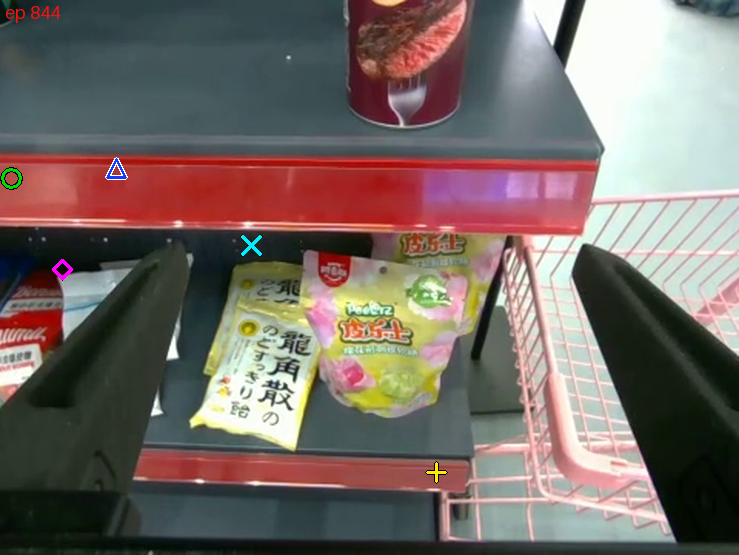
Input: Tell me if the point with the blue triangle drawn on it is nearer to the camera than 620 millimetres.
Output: yes
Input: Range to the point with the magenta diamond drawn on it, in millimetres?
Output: 752
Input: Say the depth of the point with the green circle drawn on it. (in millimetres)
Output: 269
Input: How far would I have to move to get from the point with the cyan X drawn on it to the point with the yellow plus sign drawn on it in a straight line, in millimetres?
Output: 396
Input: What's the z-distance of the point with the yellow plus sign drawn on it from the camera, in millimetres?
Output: 597
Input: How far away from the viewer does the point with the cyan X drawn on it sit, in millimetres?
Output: 733
